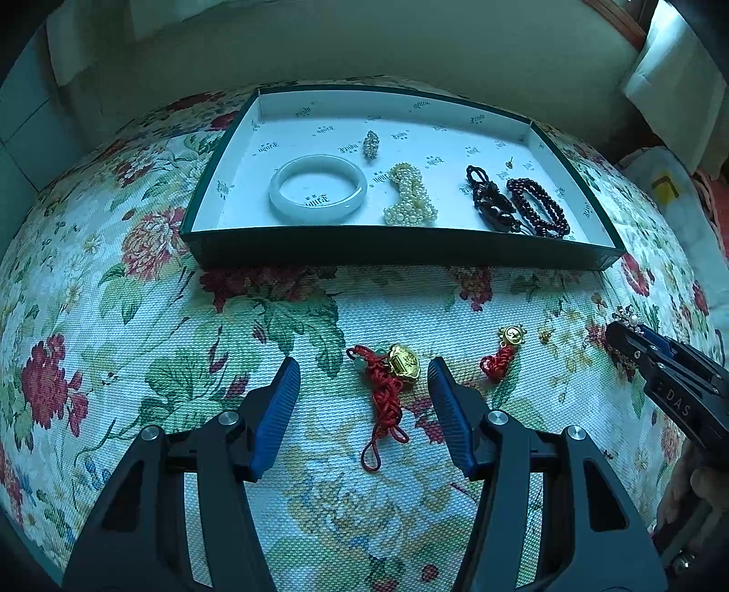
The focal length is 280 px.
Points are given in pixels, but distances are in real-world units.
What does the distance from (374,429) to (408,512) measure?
4.7cm

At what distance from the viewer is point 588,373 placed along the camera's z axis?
0.464 ft

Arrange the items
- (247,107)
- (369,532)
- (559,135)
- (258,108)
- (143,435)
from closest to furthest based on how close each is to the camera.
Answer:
(143,435), (369,532), (247,107), (258,108), (559,135)

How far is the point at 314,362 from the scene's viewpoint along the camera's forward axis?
133mm

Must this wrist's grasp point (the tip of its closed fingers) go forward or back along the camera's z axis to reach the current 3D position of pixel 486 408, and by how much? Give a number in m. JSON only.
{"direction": "back", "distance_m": 0.048}

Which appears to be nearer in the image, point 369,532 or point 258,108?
point 369,532

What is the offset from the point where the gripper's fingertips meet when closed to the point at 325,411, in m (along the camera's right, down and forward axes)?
(-0.017, 0.020, -0.008)

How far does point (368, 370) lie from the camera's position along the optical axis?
0.12m

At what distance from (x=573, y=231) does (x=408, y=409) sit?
22.6cm

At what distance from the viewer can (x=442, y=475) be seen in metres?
0.11

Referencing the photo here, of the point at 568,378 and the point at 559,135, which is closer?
the point at 568,378

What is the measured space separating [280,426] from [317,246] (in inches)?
3.52

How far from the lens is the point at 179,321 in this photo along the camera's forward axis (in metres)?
0.13

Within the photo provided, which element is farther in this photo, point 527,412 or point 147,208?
point 147,208

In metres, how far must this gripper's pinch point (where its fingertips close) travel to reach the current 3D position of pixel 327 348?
0.02

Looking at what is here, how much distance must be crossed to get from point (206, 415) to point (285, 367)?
5.4 centimetres

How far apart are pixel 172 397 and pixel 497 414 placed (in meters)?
0.15

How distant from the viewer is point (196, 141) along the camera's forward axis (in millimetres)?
223

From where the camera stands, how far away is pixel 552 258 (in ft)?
0.55

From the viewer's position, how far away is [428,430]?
0.12m

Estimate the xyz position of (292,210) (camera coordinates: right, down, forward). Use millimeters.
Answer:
(-45, -53, 168)

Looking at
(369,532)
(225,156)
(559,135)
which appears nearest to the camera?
(369,532)

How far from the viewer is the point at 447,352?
142 millimetres

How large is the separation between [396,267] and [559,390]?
13.0 centimetres

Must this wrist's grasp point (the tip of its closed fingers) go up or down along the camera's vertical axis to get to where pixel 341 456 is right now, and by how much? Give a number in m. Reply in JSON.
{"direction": "down", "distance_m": 0.039}

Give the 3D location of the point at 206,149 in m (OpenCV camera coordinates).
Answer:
(-0.153, -0.141, 0.215)

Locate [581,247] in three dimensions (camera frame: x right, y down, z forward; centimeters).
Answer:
(15.3, -3.3, 15.3)
